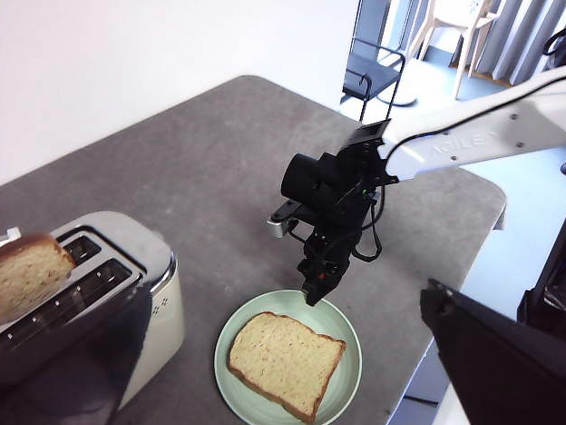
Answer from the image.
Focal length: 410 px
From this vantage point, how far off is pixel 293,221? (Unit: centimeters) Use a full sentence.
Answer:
In camera coordinates, pixel 293,221 has a depth of 58.1 centimetres.
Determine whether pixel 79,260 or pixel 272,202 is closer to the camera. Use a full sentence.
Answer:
In the depth comparison of pixel 79,260 and pixel 272,202, the closer one is pixel 79,260.
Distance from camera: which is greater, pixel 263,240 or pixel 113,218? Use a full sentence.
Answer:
Comparing pixel 263,240 with pixel 113,218, the object at greater depth is pixel 263,240.
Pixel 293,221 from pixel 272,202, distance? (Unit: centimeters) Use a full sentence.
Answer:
The straight-line distance between pixel 293,221 and pixel 272,202 is 24.8 centimetres.
